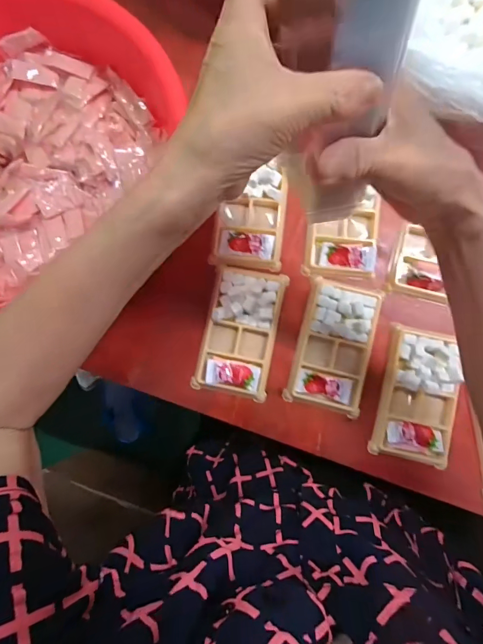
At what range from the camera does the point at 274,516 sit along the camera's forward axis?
32.3cm

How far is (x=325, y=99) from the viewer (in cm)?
17.4

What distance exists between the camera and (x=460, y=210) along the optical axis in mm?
224

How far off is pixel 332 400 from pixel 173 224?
27.8 cm

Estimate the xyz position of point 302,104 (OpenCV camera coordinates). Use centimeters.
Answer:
(2.8, -10.0, 17.3)

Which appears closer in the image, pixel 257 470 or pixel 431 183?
pixel 431 183

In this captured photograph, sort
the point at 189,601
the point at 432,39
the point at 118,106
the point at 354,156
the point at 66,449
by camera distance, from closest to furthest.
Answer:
the point at 354,156 < the point at 189,601 < the point at 432,39 < the point at 118,106 < the point at 66,449

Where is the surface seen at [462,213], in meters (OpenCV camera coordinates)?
(0.131, -0.064, 0.224)

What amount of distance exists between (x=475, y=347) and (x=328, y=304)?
0.524 ft

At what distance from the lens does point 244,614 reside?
20.2 cm

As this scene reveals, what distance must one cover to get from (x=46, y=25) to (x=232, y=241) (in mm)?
266

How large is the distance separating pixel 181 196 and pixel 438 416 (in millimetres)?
355

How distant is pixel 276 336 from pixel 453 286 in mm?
195

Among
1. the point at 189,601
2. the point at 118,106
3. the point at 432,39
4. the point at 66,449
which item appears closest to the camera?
the point at 189,601

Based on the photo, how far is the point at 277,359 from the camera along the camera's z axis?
417 mm

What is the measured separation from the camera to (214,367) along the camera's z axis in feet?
1.325

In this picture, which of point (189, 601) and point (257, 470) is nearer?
point (189, 601)

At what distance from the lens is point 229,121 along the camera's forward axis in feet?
0.567

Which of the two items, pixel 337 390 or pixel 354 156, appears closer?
pixel 354 156

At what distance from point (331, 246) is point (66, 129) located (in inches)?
11.68

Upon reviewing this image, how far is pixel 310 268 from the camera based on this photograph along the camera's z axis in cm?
41.9

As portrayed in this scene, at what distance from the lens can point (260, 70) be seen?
17.4 centimetres

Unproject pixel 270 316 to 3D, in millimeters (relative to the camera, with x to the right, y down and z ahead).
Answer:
(31, -5, 403)
